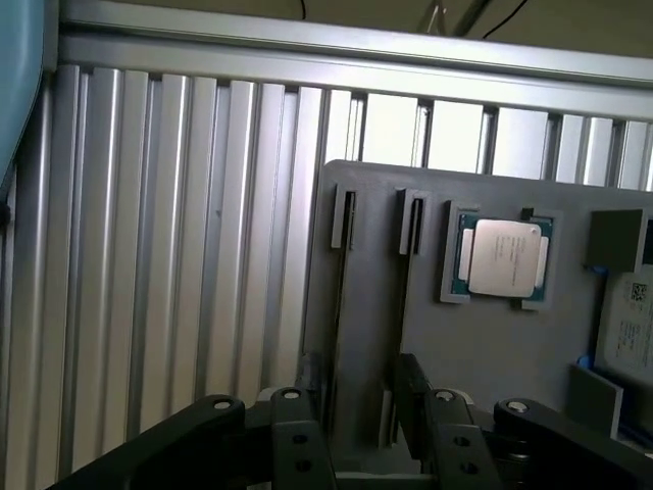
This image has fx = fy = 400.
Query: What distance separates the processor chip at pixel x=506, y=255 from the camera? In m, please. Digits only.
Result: 0.223
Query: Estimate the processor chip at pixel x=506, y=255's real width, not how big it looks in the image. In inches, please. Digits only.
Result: 1.6
